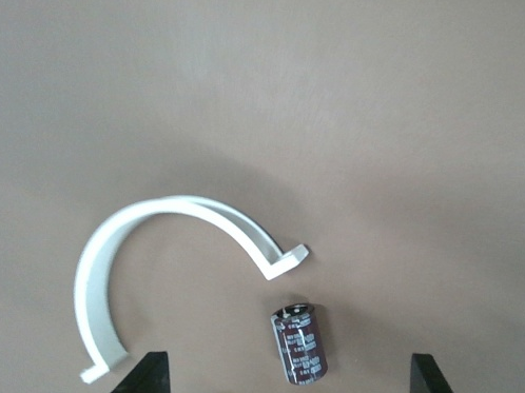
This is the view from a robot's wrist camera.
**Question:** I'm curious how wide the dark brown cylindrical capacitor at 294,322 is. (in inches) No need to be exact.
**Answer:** 1

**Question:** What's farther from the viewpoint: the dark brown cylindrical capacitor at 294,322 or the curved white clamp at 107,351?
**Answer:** curved white clamp

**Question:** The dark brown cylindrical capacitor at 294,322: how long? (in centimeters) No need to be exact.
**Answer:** 5

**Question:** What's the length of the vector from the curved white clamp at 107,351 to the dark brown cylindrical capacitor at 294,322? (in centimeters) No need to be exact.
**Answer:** 15

